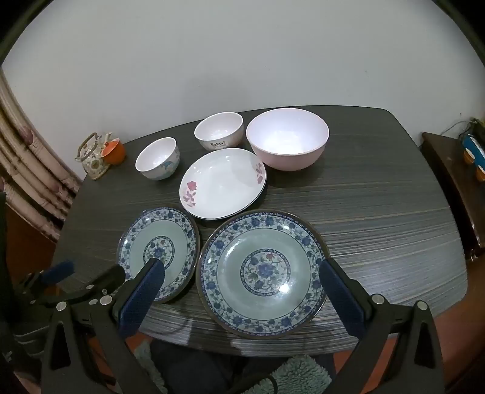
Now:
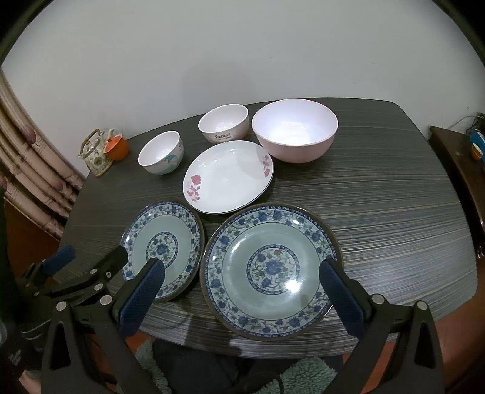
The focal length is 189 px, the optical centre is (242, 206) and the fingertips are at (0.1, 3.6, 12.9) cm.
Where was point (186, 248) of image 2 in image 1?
[182, 252]
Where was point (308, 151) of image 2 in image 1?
[299, 160]
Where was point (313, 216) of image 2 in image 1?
[303, 222]
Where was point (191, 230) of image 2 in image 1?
[188, 235]
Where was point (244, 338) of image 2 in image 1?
[239, 338]
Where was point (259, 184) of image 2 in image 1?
[252, 190]
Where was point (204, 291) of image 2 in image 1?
[200, 293]
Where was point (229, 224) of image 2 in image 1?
[224, 229]
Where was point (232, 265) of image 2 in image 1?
[226, 268]
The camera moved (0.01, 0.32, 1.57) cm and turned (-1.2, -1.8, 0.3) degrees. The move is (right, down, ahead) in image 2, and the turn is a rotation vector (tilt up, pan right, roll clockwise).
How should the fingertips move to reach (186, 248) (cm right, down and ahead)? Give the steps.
In image 1: (182, 252)
Lens distortion: small
Without the rotation = (182, 252) rotated by (1.2, 1.8, -0.3) degrees = (189, 248)
Shift in x = 189 - 186 = 3 px, too small to triangulate
Depth by eye ≈ 29.5 cm
Right of the camera ≈ -9.3 cm
Down from the camera ≈ 6.8 cm
From the fingertips = (right, down, depth) - fingertips = (-9.3, 6.8, 29.5) - (0.1, 3.6, 12.9) = (-9.4, 3.2, 16.6) cm
Between the fingers? no
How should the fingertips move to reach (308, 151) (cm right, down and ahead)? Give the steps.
In image 1: (299, 160)
Lens distortion: small
Without the rotation = (299, 160) rotated by (1.2, 1.8, -0.3) degrees = (306, 155)
Shift in y = 155 - 151 = 4 px, too small to triangulate
Depth by eye ≈ 26.7 cm
Right of the camera ≈ 10.0 cm
Down from the camera ≈ -8.5 cm
From the fingertips = (right, down, depth) - fingertips = (10.0, -8.5, 26.7) - (0.1, 3.6, 12.9) = (9.9, -12.1, 13.8) cm
Between the fingers? no
